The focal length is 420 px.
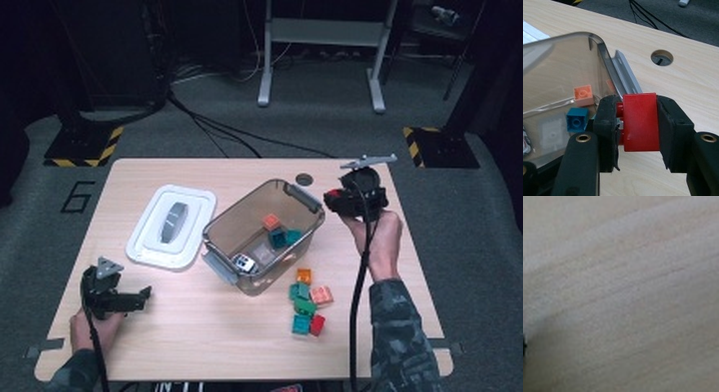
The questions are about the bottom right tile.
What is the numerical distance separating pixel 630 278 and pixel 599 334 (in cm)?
1.6

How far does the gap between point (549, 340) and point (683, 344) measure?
0.103 ft

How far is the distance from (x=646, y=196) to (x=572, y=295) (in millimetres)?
34

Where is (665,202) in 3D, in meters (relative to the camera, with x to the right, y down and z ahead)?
(0.012, -0.025, 0.113)

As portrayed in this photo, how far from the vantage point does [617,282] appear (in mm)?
106

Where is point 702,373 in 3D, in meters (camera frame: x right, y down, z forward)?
(0.019, 0.018, 0.095)

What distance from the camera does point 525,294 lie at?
4.29 inches

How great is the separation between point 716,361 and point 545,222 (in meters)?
0.06

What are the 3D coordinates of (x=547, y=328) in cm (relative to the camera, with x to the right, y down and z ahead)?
(-1.7, 0.8, 10.5)

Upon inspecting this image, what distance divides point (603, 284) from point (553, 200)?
29 millimetres

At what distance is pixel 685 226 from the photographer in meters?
0.11

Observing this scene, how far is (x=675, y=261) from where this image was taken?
10.6 centimetres

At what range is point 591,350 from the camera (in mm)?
101

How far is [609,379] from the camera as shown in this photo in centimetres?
9.8

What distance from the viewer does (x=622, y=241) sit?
0.11m

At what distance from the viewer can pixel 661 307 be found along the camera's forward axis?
10.2 cm

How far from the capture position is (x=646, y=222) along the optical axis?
11.1 cm
